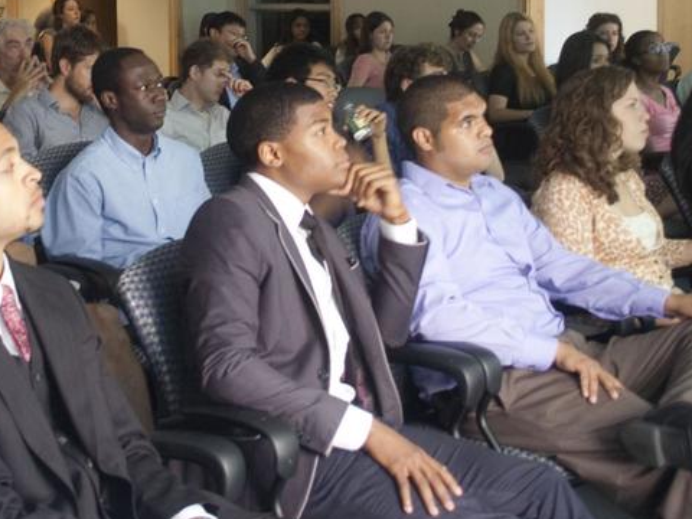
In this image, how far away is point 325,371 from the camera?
118 inches

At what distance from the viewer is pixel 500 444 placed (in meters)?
3.38

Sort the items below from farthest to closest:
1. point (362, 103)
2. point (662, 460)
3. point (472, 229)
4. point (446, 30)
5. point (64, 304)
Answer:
point (446, 30) → point (362, 103) → point (472, 229) → point (662, 460) → point (64, 304)

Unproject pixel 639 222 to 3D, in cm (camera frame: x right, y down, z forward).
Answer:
(81, -10, 420)

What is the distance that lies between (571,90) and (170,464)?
191cm

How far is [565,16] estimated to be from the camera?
1226 cm

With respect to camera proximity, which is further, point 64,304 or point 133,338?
point 133,338

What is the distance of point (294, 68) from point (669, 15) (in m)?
8.73

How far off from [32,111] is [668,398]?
9.81ft

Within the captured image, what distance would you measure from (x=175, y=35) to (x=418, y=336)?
10.1 metres

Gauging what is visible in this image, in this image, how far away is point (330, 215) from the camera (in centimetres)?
406

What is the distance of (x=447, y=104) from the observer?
3689mm

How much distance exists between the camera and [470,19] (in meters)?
10.9

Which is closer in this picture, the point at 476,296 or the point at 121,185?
the point at 476,296

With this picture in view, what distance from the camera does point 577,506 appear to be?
3015 millimetres

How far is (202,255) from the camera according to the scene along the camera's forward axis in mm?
2930

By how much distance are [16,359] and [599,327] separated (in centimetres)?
190

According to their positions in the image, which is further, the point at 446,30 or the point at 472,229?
the point at 446,30

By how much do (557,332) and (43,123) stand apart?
2.56m

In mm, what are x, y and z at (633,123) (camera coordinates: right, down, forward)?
(794, -376, 4215)

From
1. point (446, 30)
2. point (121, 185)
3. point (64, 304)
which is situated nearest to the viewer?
point (64, 304)

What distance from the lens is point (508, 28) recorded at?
29.4 feet

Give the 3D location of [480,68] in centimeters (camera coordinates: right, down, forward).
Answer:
(102, -144, 1157)
